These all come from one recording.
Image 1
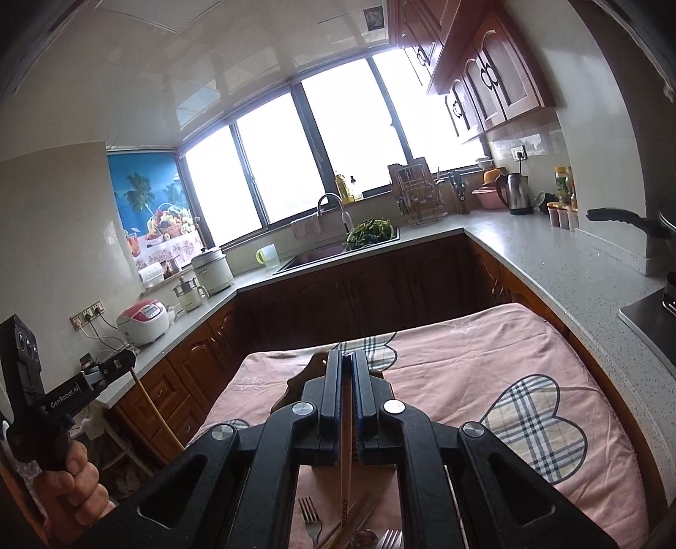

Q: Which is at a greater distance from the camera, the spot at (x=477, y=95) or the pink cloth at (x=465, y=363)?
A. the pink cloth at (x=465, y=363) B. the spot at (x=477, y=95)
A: B
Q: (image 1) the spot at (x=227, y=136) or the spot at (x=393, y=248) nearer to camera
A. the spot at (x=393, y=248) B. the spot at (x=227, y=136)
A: A
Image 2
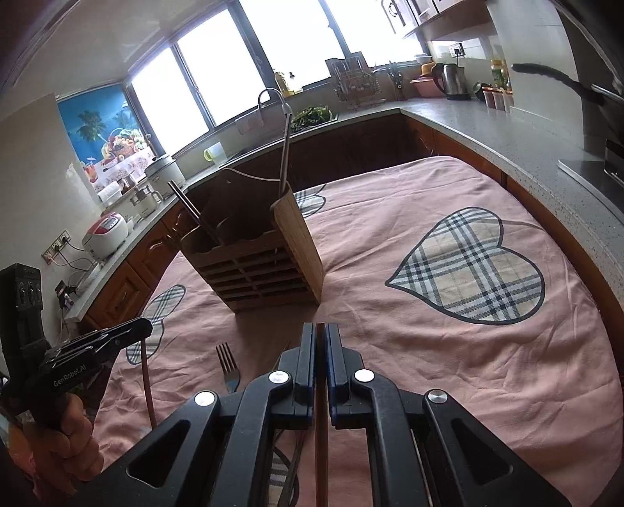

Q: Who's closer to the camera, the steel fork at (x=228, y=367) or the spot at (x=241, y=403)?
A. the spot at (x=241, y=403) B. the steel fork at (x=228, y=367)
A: A
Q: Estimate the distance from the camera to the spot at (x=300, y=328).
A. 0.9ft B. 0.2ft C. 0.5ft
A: A
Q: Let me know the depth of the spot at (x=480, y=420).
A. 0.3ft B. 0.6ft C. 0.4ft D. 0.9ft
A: C
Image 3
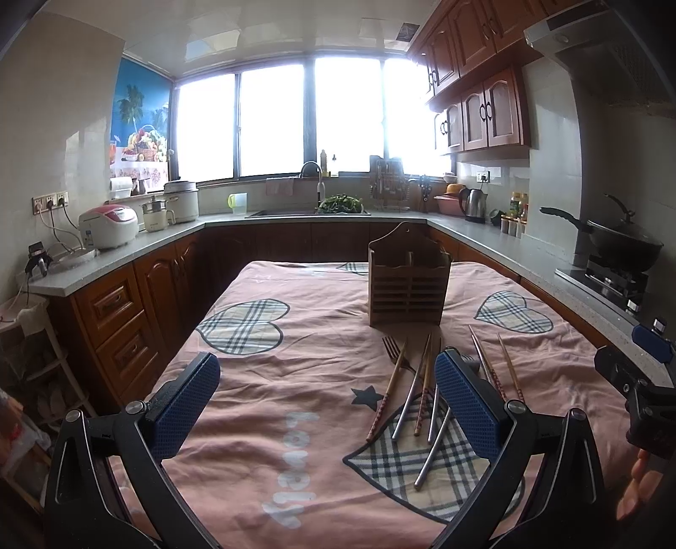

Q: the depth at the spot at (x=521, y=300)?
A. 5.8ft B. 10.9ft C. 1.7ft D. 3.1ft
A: C
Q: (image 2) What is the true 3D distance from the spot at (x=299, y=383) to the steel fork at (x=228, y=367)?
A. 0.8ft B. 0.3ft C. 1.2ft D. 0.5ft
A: A
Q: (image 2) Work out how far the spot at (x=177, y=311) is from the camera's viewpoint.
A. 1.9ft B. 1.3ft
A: B
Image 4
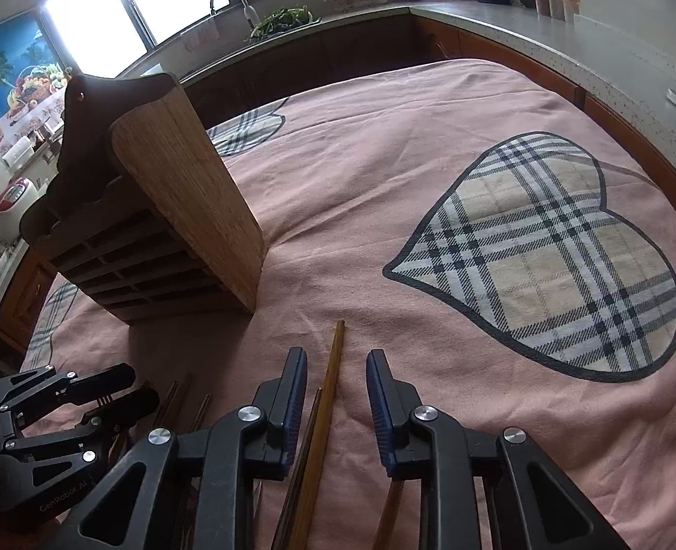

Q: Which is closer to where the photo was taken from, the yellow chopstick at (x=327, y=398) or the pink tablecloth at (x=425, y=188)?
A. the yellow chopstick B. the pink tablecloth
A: A
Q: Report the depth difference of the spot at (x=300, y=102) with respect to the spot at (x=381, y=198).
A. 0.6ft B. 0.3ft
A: A
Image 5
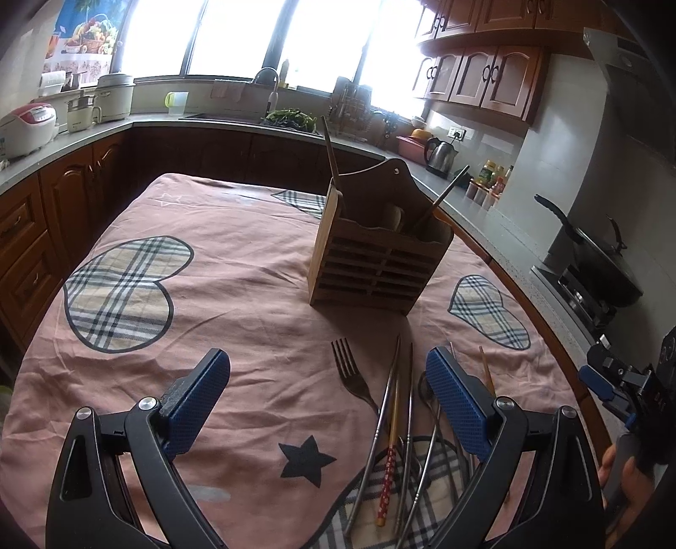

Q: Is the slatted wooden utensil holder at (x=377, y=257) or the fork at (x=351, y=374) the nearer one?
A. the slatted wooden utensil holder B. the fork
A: B
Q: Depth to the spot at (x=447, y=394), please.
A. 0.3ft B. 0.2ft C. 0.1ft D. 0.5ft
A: A
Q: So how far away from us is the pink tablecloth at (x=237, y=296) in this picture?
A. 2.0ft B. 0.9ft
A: B
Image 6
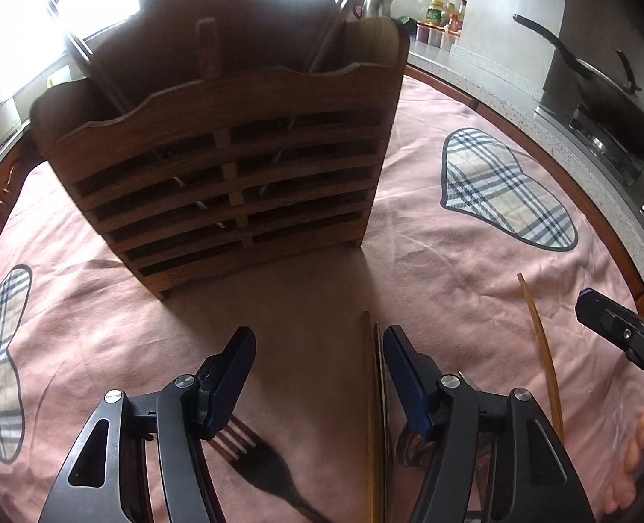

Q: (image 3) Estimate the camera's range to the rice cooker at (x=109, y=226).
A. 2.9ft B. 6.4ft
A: A
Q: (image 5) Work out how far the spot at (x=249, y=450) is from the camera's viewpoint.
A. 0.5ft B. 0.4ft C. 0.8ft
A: A
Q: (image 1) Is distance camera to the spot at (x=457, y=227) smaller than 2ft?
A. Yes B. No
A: B
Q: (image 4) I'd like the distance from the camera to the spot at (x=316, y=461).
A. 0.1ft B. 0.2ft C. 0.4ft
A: C
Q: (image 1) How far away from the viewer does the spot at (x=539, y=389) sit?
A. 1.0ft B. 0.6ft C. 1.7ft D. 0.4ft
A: A
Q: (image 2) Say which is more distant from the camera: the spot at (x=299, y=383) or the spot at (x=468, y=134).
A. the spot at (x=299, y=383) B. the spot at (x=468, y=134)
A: B
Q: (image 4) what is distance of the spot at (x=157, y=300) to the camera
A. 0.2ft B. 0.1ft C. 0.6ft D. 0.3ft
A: C
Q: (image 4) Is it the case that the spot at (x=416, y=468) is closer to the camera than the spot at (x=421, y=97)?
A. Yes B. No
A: A
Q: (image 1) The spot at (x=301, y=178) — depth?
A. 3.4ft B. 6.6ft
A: B
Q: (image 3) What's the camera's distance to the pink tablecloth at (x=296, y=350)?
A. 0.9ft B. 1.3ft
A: B
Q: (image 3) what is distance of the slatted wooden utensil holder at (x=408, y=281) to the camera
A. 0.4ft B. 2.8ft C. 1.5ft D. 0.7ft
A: C
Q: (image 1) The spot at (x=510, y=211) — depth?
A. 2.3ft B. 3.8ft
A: B
